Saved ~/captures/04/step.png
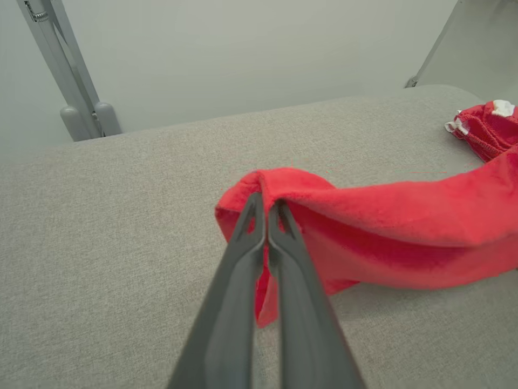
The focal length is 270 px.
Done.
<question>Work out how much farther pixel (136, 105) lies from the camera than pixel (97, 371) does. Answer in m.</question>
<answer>0.399 m.</answer>
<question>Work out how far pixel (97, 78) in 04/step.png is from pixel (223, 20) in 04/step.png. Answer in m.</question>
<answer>0.283 m.</answer>
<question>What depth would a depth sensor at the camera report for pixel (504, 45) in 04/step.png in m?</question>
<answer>2.060 m.</answer>
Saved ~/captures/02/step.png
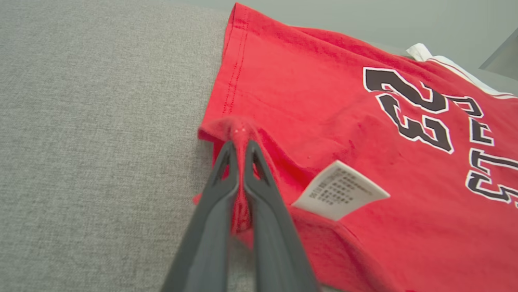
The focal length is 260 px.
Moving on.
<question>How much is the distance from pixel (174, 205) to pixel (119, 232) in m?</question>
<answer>0.028 m.</answer>
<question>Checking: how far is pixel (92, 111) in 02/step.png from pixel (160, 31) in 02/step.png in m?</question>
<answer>0.119 m.</answer>
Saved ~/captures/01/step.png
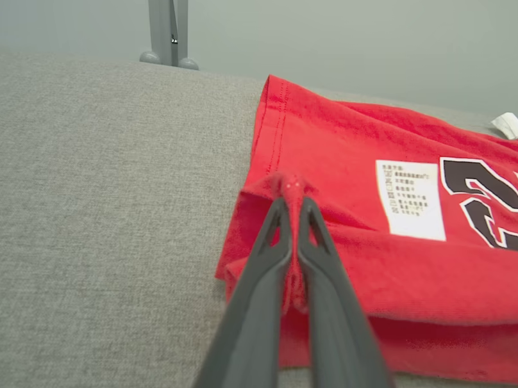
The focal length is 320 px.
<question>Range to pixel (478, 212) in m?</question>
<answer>0.194 m.</answer>
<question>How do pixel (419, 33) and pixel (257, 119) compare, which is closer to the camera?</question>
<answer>Pixel (257, 119).</answer>
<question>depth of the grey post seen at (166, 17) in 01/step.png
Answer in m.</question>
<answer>0.524 m.</answer>
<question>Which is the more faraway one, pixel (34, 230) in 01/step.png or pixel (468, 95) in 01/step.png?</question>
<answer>Pixel (468, 95) in 01/step.png.</answer>
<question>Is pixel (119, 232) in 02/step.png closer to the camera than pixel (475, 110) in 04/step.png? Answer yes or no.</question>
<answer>Yes.</answer>
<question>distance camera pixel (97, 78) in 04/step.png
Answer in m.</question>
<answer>0.516 m.</answer>
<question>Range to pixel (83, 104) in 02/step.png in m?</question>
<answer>0.149 m.</answer>
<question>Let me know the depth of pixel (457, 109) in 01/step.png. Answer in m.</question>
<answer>0.640 m.</answer>
